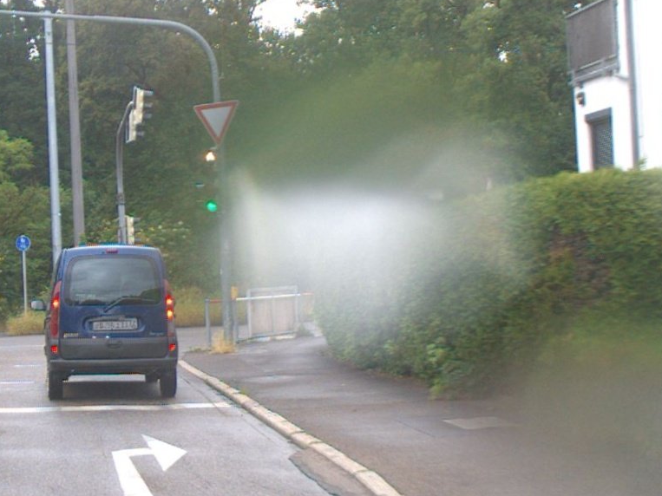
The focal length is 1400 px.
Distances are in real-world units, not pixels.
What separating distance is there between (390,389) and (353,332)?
11.1 ft

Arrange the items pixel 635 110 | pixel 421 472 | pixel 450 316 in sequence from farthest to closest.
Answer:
pixel 635 110
pixel 450 316
pixel 421 472

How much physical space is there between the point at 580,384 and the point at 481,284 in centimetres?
184

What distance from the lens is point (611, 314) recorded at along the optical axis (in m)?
12.7

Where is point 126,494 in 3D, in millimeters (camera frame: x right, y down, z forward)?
(-1416, 1633, 9615)

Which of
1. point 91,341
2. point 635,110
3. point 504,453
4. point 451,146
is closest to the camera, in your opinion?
point 504,453

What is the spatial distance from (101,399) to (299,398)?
258 centimetres

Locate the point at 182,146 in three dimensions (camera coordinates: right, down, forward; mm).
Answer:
(-5442, -3570, 51276)

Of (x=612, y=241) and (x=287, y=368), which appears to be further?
(x=287, y=368)

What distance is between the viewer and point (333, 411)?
46.6 feet

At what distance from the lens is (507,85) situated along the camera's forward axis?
49440 millimetres

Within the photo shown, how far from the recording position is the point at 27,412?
50.3 feet

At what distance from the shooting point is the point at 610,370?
42.0 feet

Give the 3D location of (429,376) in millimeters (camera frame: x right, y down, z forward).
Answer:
(1155, 1441, 16656)

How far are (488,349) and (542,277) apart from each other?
1.67 meters

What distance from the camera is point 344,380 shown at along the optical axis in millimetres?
18116

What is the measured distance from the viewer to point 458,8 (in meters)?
58.2

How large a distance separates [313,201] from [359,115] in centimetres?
647

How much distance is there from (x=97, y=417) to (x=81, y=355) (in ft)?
6.04

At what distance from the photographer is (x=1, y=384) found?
1929cm

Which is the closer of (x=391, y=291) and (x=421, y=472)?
(x=421, y=472)

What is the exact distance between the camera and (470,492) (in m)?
9.45

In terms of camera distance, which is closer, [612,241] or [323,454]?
[323,454]
